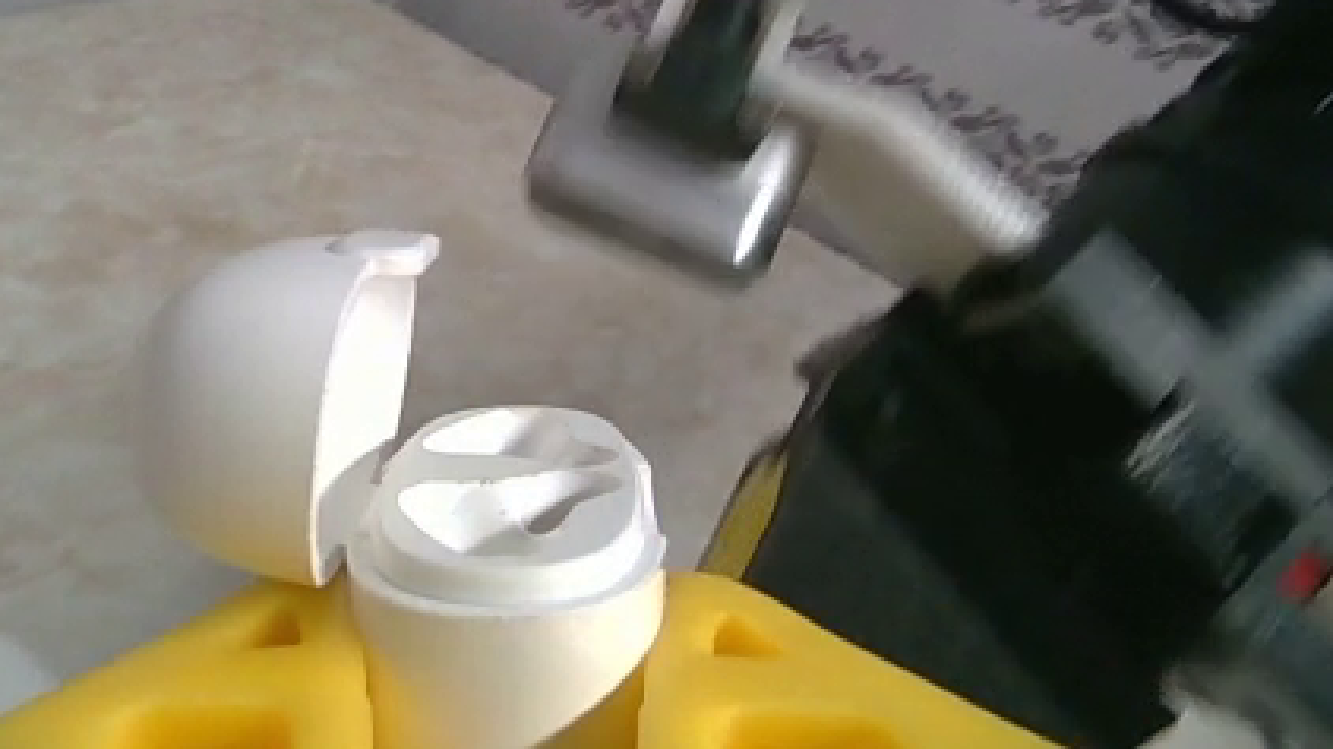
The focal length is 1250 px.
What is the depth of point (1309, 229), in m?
0.17
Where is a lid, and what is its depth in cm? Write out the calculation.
Location: (270, 374)
Opposite edges: (228, 561), (301, 240)
Span in the image = sqrt((301 - 228)**2 + (561 - 240)**2) = 329 px
Real span ~ 2.1 cm
Depth = focal length * real span / span in the image = 1250 * 2.1 / 329 = 8.0 cm
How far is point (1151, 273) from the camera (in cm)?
17.3
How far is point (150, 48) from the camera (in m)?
0.73
